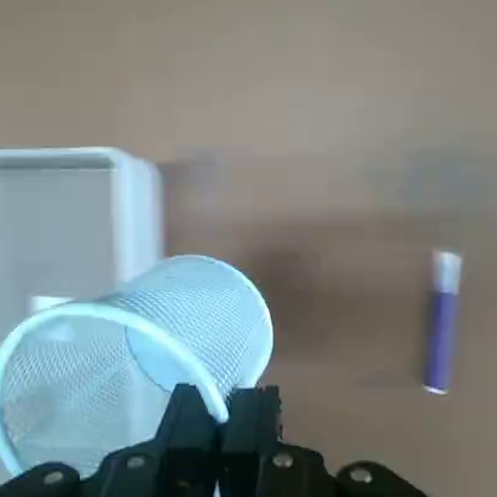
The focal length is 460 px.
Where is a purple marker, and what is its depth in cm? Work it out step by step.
Position in the image: (447, 263)
Edges: (438, 394), (448, 251)
Apparent span = sqrt((448 - 438)^2 + (394 - 251)^2) = 143 px
Real span ≈ 13.5 cm
Depth = focal length * real span / apparent span = 460 * 13.5 / 143 = 43.4 cm
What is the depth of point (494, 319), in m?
0.413
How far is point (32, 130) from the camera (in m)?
0.418
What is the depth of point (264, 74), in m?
0.388
